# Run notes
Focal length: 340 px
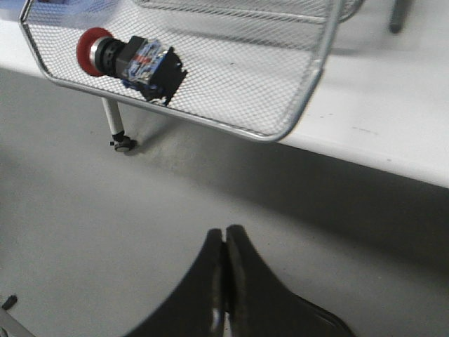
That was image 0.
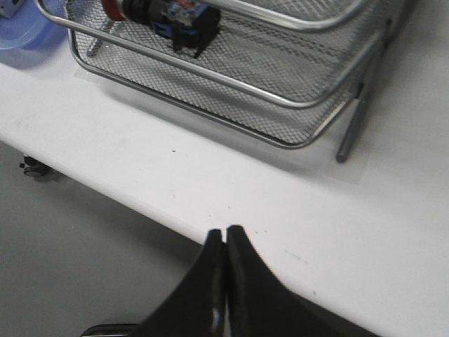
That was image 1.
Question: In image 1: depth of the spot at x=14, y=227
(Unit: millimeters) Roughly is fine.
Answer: 1195 millimetres

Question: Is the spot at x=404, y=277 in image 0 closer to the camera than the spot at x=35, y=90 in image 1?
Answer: no

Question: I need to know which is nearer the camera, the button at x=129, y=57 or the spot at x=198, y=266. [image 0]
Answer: the spot at x=198, y=266

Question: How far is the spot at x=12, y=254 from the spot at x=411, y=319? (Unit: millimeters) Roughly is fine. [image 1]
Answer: 1253 millimetres

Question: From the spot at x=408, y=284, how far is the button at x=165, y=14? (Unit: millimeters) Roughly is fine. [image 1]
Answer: 255 millimetres

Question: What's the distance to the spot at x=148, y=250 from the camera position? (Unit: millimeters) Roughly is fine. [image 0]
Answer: 1233 millimetres

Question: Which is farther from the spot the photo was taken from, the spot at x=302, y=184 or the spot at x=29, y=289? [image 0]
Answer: the spot at x=29, y=289

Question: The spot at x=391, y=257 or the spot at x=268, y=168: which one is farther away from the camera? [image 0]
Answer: the spot at x=268, y=168

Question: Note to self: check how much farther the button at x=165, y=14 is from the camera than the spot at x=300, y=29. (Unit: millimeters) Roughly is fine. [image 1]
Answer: 54 millimetres

